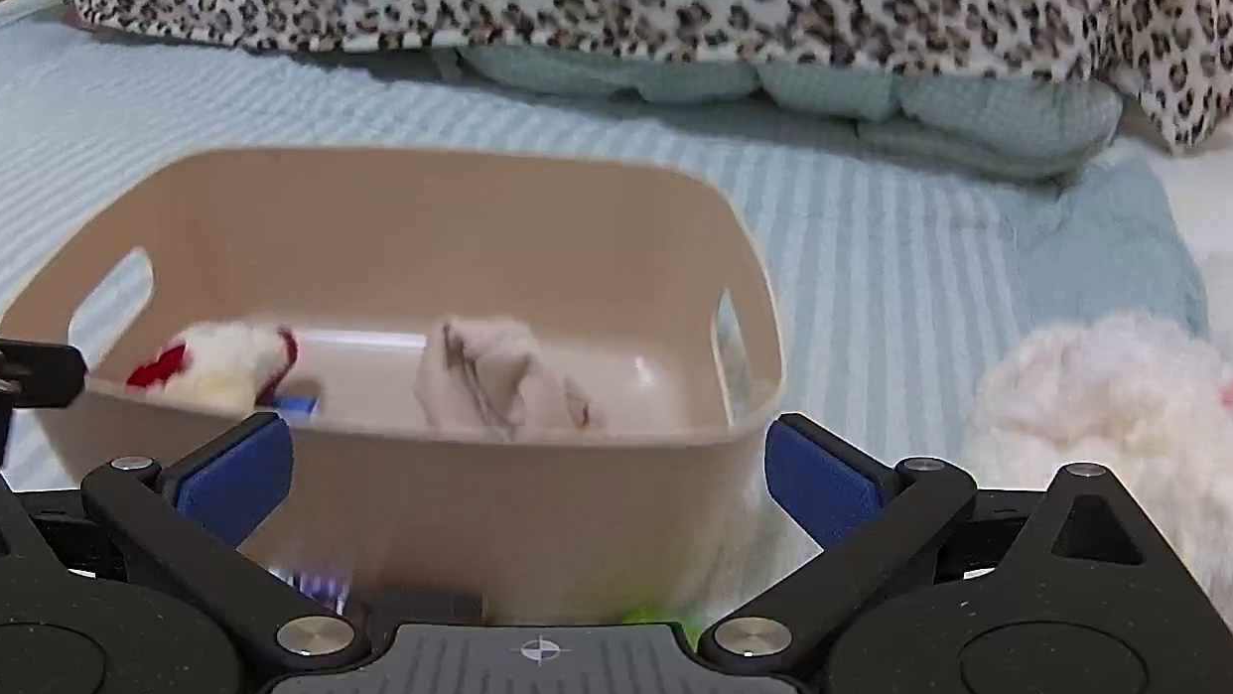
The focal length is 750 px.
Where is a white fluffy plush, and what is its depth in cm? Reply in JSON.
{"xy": [1147, 401], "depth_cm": 21.9}
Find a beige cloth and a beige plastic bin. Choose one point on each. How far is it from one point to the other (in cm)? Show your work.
Beige cloth: at (484, 374), depth ≈ 30.4 cm
Beige plastic bin: at (622, 262), depth ≈ 39.1 cm
Gap in the image plane ≈ 8.0 cm
Depth gap = 39.1 - 30.4 = 8.7 cm
Straight-line distance = √(gap in the image plane² + depth gap²) = √(8.0² + 8.7²) = 11.8 cm
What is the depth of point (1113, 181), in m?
0.532
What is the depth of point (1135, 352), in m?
0.237
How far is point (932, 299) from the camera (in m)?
0.463
